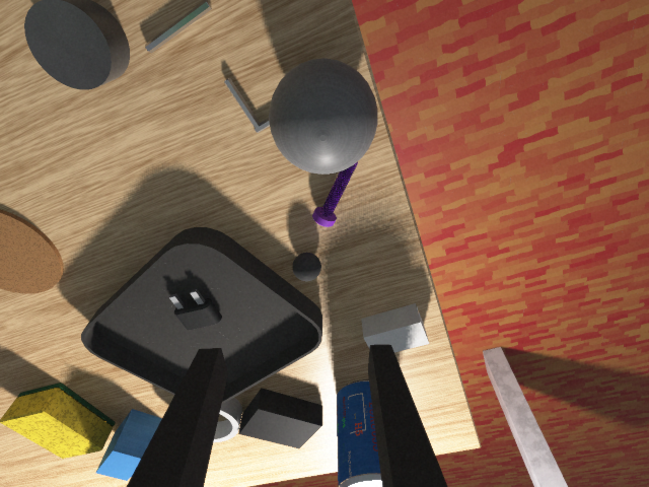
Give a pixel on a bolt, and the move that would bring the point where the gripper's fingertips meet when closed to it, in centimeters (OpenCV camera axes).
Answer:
[332, 199], offset (1.6, -7.4, 15.0)

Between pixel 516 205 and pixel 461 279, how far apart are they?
379 millimetres

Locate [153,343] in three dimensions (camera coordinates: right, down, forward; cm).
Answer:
(-18.9, 11.0, 39.5)

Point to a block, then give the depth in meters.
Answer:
[395, 329], 0.346 meters

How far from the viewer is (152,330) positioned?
38.2cm

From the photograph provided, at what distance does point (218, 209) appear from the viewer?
0.298 m

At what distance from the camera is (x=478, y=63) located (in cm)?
103.1

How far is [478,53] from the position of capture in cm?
101.6

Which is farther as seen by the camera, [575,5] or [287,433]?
[575,5]

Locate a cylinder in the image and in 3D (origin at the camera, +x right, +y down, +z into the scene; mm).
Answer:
(77, 42), at (-141, -115, 205)

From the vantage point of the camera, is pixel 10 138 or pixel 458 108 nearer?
pixel 10 138

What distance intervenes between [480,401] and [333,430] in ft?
6.219

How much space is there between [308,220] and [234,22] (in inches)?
5.88

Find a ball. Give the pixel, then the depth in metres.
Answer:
[322, 116], 0.189 metres

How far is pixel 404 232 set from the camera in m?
0.311

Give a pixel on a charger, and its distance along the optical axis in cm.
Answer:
(196, 311), 34.4 cm

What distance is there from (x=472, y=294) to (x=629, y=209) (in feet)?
2.099

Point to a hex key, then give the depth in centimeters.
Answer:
(245, 108), 24.5 centimeters

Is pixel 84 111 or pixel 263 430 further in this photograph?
pixel 263 430

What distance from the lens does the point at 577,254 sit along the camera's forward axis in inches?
56.44

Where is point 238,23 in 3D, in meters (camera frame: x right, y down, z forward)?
(-0.053, -0.135, 0.220)

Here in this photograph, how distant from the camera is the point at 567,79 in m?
1.055

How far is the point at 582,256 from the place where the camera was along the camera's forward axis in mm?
1439
